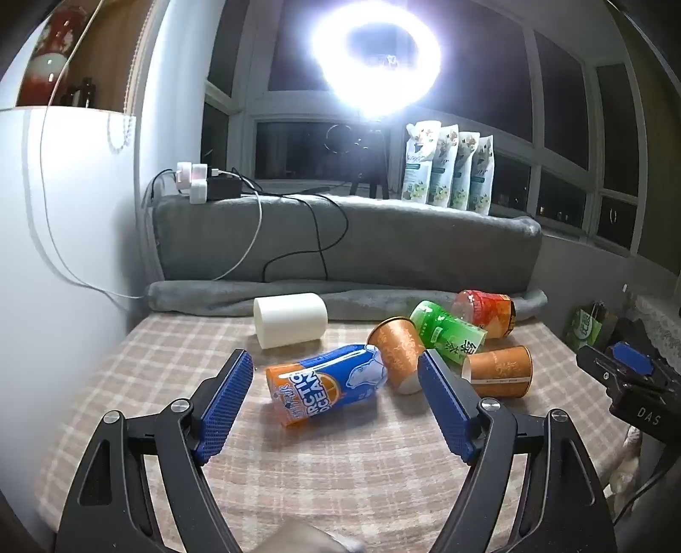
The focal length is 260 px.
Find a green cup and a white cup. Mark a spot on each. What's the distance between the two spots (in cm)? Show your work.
Green cup: pixel (447, 336), depth ~ 33.8 cm
White cup: pixel (292, 319), depth ~ 34.6 cm
Offset across the image ~ 21.6 cm
Depth offset = 34.6 - 33.8 = 0.8 cm
Total distance = sqrt(offset across the image**2 + depth offset**2) = sqrt(21.6**2 + 0.8**2) = 21.6 cm
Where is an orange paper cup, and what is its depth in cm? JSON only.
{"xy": [500, 370], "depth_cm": 25.5}
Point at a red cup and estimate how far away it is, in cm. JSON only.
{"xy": [485, 310], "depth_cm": 36.0}
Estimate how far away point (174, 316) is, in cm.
40.7
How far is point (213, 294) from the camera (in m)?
0.419
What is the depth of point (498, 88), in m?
0.930
